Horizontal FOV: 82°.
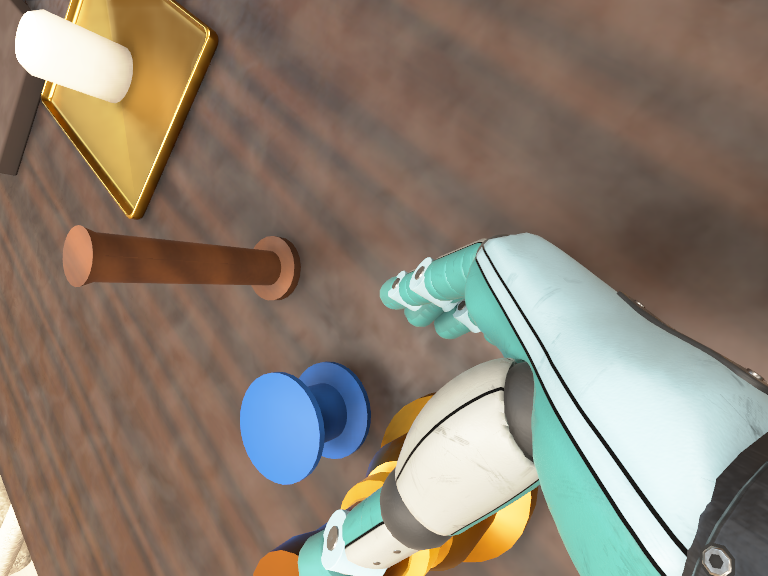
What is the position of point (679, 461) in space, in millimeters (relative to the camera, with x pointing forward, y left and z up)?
(64, -43, -25)

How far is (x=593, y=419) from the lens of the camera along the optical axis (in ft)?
0.246

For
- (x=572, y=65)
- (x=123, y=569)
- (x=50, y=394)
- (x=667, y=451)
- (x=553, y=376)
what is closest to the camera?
(x=667, y=451)

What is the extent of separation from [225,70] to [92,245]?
0.261 metres

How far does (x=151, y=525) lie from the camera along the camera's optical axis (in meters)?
0.489

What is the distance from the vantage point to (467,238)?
29.8 centimetres

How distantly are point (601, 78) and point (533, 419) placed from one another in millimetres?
243

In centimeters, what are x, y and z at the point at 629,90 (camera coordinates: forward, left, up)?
(24.8, -13.7, 11.0)

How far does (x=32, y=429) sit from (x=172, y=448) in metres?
0.344

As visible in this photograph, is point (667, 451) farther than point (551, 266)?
No

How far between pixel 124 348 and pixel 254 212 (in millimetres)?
259

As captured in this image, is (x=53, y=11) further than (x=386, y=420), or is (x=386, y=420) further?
(x=53, y=11)

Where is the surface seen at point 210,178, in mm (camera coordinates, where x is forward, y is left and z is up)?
(441, 172, 109)

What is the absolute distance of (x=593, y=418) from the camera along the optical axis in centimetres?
7.5

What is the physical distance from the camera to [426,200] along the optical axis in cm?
31.4

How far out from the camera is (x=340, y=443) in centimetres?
34.3

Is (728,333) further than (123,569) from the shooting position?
No

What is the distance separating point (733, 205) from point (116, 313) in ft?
1.928

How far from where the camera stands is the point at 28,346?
0.660 m

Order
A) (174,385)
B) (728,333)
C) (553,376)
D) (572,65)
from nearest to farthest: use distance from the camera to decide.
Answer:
(553,376) → (728,333) → (572,65) → (174,385)

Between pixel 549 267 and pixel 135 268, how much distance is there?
9.88 inches

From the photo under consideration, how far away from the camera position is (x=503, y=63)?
0.939ft

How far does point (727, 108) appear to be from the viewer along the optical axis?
225 millimetres
